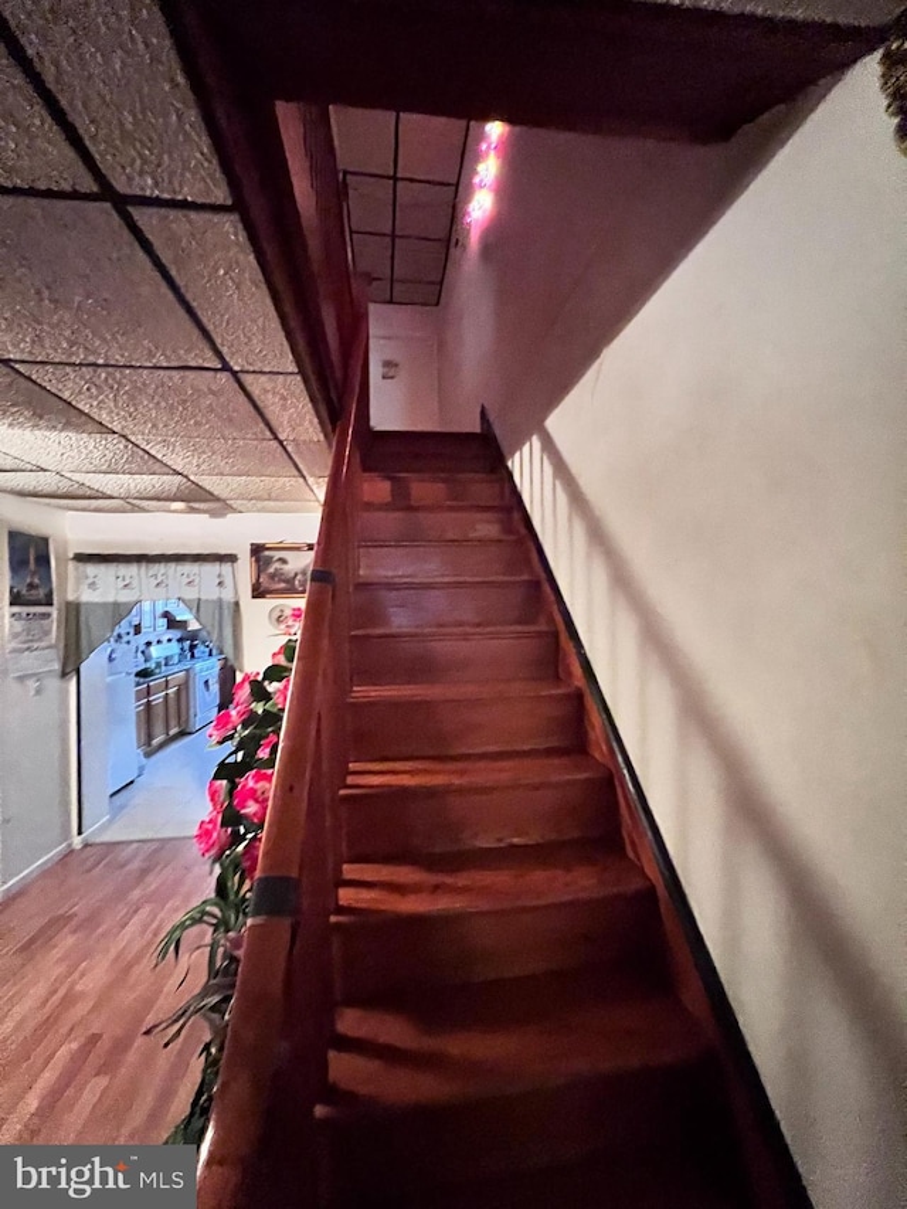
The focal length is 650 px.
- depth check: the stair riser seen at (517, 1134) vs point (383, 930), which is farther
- Point (383, 930).
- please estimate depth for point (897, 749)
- 3.5ft.
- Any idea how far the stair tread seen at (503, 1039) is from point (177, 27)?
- 6.6ft.
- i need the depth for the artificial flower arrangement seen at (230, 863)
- 5.5ft.
